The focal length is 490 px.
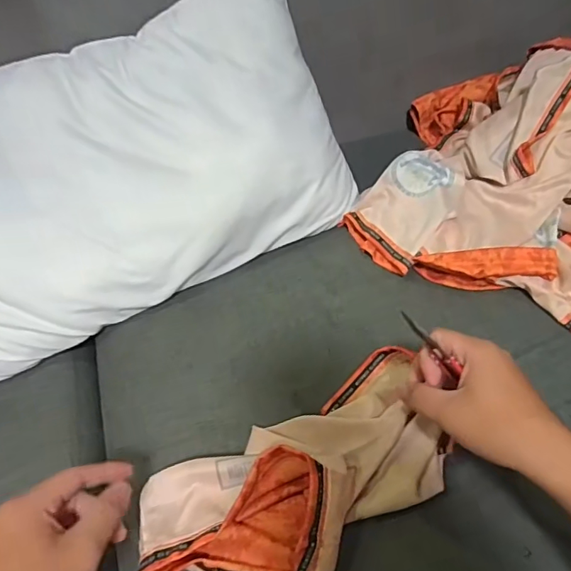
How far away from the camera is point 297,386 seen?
50.6 centimetres

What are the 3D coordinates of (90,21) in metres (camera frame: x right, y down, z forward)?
(-0.207, -0.291, 0.624)

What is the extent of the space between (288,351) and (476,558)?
0.274m

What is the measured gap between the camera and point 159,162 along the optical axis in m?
0.560

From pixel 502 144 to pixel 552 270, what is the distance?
0.629 feet

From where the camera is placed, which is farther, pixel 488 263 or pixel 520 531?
pixel 488 263

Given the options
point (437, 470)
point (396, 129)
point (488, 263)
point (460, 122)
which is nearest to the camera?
point (437, 470)

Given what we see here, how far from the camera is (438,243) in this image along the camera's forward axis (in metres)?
0.560

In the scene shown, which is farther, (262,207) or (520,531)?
(262,207)

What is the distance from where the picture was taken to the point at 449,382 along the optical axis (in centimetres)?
34.8

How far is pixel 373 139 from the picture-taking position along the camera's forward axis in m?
0.764

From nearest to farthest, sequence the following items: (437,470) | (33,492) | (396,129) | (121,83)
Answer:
(33,492)
(437,470)
(121,83)
(396,129)

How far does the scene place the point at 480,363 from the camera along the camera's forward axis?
1.076 feet

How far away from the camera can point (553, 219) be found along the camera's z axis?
0.554 metres

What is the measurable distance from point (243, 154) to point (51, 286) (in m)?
0.244

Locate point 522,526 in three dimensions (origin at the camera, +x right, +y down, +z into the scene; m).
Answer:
(0.201, 0.205, 0.370)

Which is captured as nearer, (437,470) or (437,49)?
(437,470)

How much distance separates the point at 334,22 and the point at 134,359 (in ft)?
1.642

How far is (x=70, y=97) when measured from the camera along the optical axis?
570mm

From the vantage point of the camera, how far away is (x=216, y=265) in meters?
0.607

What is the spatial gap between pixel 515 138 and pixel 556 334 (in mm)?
269

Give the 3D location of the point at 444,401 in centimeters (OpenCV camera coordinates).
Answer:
(11.7, 8.5, 33.4)

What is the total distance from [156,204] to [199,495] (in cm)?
30.5
